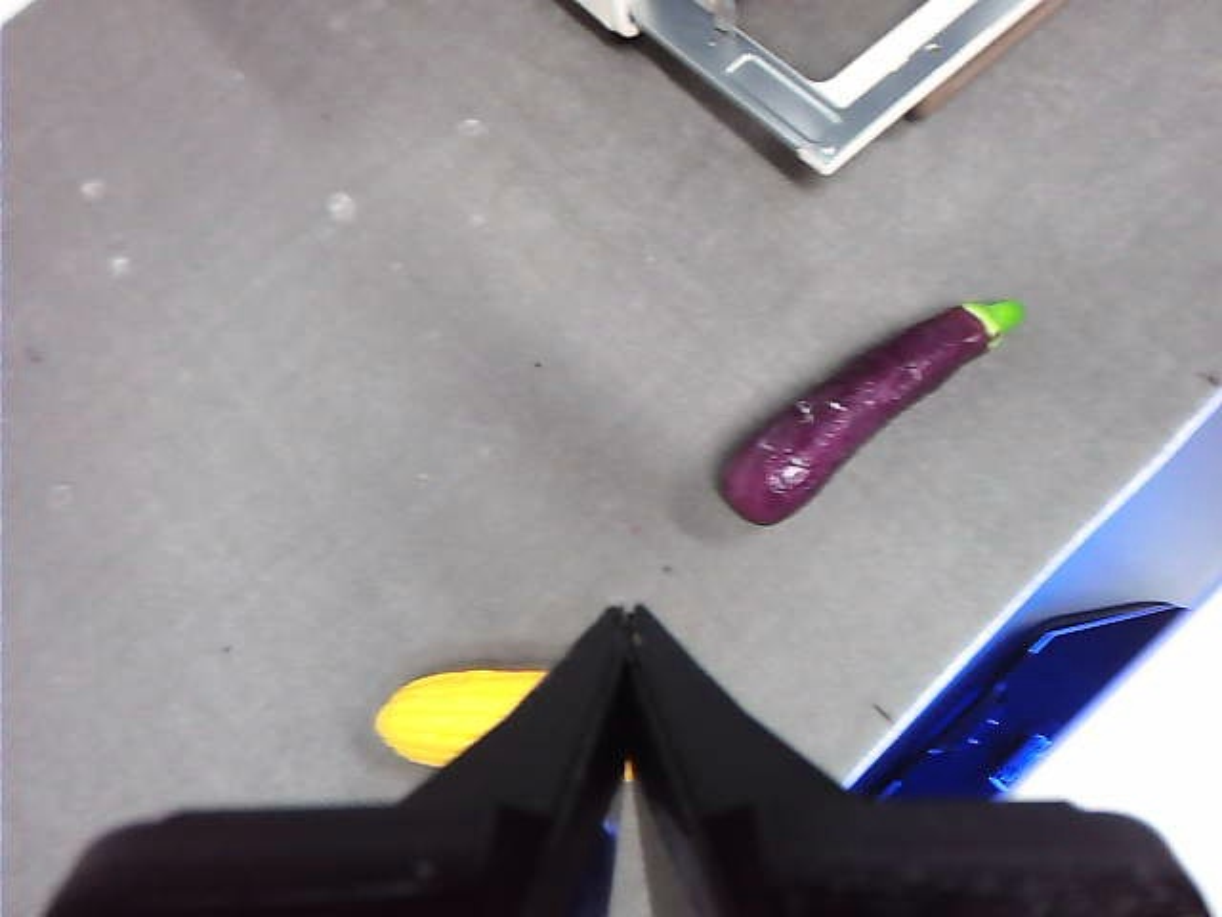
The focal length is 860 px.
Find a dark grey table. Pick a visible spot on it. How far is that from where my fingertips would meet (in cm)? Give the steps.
Where the fingertips would meet: at (632, 668), depth ~ 12.3 cm
Dark grey table: at (346, 423), depth ~ 48.7 cm
Forward = object depth - fingertip depth = 48.7 - 12.3 = 36.4 cm
Right of the fingertips ~ -15.7 cm
Down from the fingertips ~ -5.0 cm
Distance = sqrt(forward**2 + right**2 + down**2) = sqrt(36.4**2 + (-15.7)**2 + (-5.0)**2) = 40.0 cm
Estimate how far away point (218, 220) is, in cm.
55.6
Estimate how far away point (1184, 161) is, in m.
0.439
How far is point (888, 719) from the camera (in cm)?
38.2
